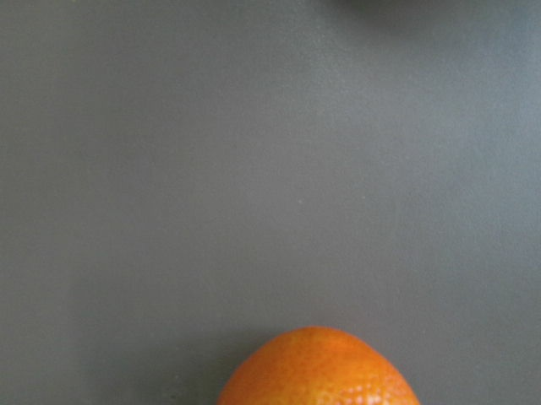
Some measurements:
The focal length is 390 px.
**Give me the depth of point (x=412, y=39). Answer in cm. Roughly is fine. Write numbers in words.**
Seventeen centimetres

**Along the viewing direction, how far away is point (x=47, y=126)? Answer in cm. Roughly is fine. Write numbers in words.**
Seventeen centimetres

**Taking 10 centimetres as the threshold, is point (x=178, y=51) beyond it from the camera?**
Yes

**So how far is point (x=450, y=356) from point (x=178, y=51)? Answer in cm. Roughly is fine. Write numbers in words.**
Seventeen centimetres

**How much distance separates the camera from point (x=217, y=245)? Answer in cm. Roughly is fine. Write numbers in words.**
Sixteen centimetres

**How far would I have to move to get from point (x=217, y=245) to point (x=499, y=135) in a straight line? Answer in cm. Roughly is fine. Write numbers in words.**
Thirteen centimetres

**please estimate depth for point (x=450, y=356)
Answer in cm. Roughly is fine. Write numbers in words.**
Sixteen centimetres

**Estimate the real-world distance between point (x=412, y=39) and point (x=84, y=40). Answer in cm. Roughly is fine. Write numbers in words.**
Fourteen centimetres

